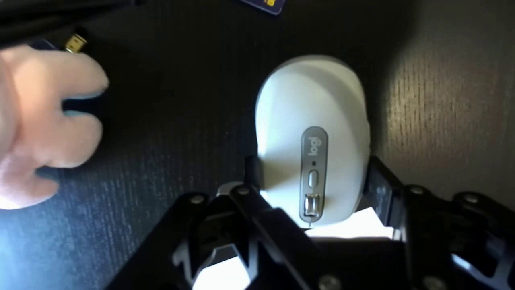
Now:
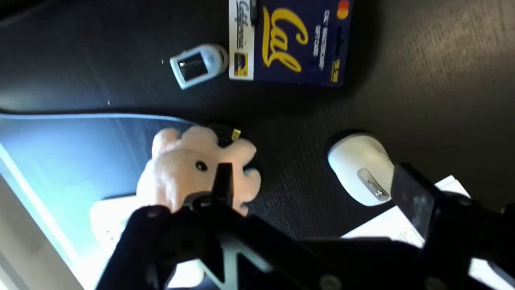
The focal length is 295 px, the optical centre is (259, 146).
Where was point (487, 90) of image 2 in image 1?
[463, 89]
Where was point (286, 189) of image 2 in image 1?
[144, 171]
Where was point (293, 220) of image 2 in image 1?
[143, 226]
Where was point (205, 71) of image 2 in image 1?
out of view
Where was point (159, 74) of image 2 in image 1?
out of view
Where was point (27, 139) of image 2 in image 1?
out of view
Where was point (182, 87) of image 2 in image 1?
out of view
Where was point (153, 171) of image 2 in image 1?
out of view
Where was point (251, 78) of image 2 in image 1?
out of view
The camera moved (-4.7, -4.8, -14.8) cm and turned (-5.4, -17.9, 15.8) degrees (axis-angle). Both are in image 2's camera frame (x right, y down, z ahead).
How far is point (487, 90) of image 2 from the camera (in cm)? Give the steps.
In image 1: (463, 89)
Lens distortion: small
With the camera's turn undone = (463, 89) rotated by (5.4, 17.9, -15.8) degrees = (615, -56)
Disparity in y = -56 - 90 = -146 px
Pixels from centre = -56 - 146 = -202 px
Depth = (focal length * move down - pixels from centre * move ahead) / disparity = (295 * (-4.8) - (-202) * (-14.8)) / (-146) = (-1416 - 2989.6) / (-146) = -4405.6 / (-146) = 30.2 cm
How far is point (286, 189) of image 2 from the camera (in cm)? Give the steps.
In image 1: (144, 171)
Lens distortion: small
With the camera's turn undone = (144, 171) rotated by (5.4, 17.9, -15.8) degrees = (247, 159)
Disparity in x = 247 - 286 = -39 px
Pixels from centre = 247 - 259 = -12 px
Depth = (focal length * move right - pixels from centre * move ahead) / disparity = (295 * (-4.7) - (-12) * (-14.8)) / (-39) = (-1386.5 - 177.6) / (-39) = -1564.1 / (-39) = 40.1 cm
